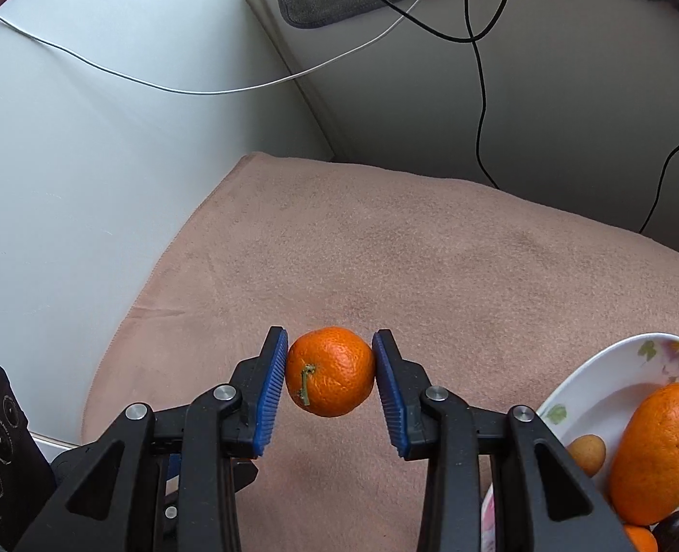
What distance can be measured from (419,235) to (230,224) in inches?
7.76

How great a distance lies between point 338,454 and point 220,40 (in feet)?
1.42

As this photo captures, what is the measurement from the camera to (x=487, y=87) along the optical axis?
0.758ft

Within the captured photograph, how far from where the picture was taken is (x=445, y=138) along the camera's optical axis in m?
0.33

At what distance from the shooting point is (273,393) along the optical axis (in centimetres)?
8.9

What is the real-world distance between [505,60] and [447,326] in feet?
0.82

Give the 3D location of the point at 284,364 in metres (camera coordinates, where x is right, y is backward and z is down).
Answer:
(-0.021, -0.110, 0.034)

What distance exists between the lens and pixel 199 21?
223mm

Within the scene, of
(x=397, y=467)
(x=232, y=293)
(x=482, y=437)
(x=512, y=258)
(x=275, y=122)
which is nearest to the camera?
(x=482, y=437)

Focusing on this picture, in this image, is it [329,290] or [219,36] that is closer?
[329,290]

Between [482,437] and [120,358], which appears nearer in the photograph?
[482,437]

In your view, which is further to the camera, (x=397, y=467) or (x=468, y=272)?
(x=468, y=272)

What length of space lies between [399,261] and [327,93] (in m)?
0.31

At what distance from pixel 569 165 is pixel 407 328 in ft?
0.89

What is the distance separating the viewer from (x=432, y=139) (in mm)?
341

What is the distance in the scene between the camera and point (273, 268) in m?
0.24

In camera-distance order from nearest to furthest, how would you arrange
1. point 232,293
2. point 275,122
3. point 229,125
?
point 232,293 → point 229,125 → point 275,122

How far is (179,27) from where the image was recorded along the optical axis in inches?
8.21

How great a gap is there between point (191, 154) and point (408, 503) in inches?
15.07

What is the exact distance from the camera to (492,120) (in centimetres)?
26.1

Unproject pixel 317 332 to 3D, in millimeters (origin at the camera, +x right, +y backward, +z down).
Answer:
(-8, -113, 22)

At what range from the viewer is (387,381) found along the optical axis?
0.09 m

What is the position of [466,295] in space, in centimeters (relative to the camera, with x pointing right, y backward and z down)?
(7.9, -17.4, 1.3)
